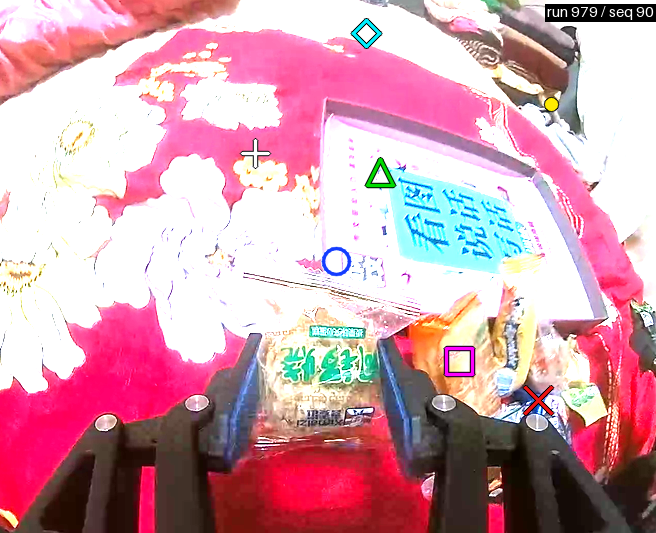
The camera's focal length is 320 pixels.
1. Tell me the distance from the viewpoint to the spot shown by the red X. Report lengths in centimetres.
approximately 18.4 centimetres
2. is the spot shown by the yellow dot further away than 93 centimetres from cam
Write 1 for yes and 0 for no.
1
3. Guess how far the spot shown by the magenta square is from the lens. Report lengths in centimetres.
approximately 14.9 centimetres
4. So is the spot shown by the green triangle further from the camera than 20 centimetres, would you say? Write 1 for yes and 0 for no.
1
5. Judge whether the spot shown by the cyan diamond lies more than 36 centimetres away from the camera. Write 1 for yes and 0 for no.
1
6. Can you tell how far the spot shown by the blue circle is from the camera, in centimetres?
approximately 21.3 centimetres
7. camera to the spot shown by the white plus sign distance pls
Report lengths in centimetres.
approximately 23.9 centimetres
